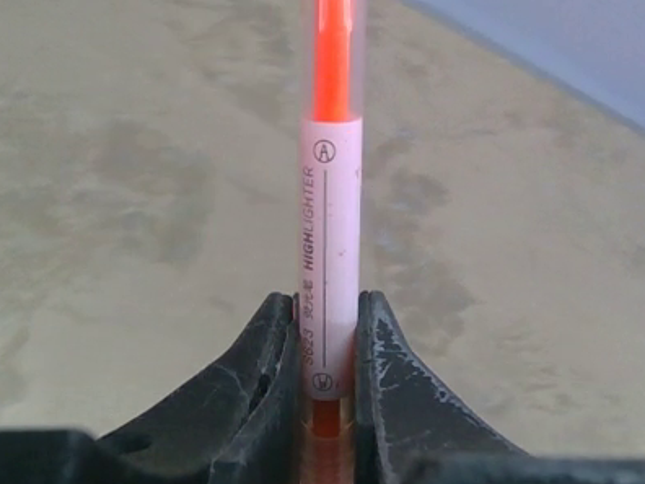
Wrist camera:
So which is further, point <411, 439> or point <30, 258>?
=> Point <30, 258>.
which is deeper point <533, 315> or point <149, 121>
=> Point <533, 315>.
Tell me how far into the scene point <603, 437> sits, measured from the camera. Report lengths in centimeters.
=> About 58.5 centimeters.
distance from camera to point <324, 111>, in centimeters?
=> About 10.2 centimeters.
